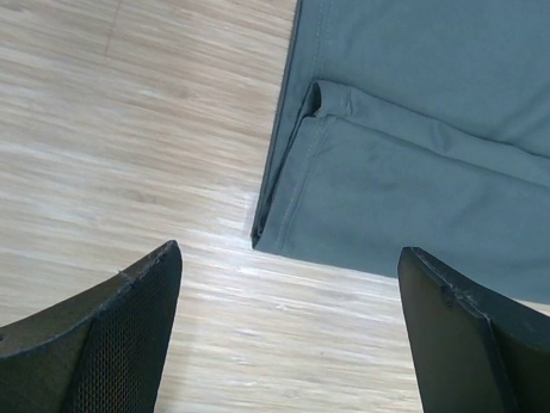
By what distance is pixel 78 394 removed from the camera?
0.08m

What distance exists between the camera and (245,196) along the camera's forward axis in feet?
1.00

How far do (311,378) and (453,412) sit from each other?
262mm

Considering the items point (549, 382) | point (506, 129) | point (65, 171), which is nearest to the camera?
point (549, 382)

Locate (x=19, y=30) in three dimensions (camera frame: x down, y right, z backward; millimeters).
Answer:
(-99, -143, -267)

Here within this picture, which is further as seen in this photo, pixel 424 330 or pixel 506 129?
pixel 506 129

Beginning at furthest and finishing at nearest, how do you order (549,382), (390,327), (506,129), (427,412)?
(390,327) > (506,129) > (427,412) > (549,382)

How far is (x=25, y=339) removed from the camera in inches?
3.02

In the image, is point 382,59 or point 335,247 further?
point 335,247

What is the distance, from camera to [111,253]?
0.30m

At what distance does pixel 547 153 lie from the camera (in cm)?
32.2

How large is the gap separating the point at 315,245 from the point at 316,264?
16 mm

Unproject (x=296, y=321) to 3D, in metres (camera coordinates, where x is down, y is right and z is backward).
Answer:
(0.081, 0.015, -0.333)

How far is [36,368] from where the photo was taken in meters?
0.07

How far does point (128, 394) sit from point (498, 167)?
0.967 feet

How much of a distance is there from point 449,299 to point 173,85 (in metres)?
0.23

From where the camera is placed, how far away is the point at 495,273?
340 mm

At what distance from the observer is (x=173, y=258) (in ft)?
0.46

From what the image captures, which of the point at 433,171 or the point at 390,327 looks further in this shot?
the point at 390,327

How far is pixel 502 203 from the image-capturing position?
327 mm

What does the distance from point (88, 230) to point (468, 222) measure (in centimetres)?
25.7

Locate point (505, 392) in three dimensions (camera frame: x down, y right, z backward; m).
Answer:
(0.030, 0.037, -0.074)

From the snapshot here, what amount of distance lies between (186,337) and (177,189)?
103 millimetres
